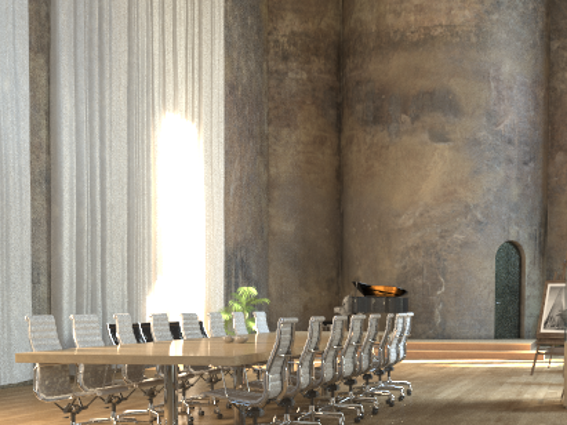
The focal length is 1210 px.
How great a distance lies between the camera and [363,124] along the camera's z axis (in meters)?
28.9

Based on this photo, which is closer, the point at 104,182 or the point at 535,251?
the point at 104,182

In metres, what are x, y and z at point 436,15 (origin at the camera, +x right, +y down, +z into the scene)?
(3.48, -4.39, 28.02)

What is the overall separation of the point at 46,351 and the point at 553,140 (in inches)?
858

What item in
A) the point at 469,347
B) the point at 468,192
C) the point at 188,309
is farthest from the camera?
the point at 468,192

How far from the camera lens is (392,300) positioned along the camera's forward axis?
86.5ft

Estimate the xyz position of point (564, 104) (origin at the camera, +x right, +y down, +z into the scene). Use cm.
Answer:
(672, -258, 2909)

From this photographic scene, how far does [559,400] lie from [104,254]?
787cm

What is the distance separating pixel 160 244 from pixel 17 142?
531 centimetres

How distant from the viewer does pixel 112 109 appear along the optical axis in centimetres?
1941

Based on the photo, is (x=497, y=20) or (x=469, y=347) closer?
(x=469, y=347)

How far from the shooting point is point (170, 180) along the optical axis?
21921mm

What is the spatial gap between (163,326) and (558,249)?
61.1 feet

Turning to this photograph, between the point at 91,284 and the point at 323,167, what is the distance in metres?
12.1

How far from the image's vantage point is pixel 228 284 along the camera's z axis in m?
25.7

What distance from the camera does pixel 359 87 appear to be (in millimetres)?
29145

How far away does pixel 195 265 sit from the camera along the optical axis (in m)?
23.1

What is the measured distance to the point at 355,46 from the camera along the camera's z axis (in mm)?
29385

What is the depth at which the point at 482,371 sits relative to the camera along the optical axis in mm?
20038

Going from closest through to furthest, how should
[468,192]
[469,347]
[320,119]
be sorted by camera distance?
[469,347]
[468,192]
[320,119]

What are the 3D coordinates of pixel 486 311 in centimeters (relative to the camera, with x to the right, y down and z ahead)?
(464, 223, 2752)

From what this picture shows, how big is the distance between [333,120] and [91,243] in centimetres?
1249

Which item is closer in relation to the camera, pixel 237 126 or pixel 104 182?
pixel 104 182
